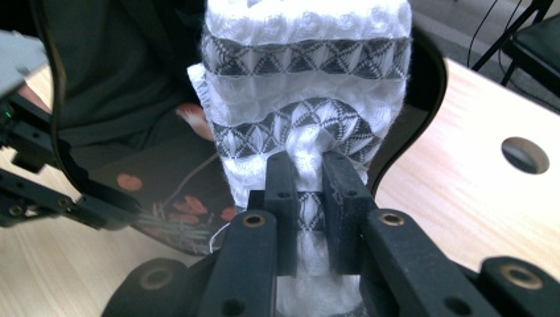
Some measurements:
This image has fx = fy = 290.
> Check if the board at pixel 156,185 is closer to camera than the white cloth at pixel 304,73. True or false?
False
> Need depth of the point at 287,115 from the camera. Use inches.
4.0 inches, roughly.
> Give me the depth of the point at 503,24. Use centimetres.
Somewhere near 132.4 centimetres.
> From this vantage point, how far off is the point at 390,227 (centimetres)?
Roughly 6.7 centimetres.
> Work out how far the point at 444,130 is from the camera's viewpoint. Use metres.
Estimated at 0.337 metres.
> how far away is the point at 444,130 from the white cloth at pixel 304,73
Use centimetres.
They're about 30.6 centimetres apart.
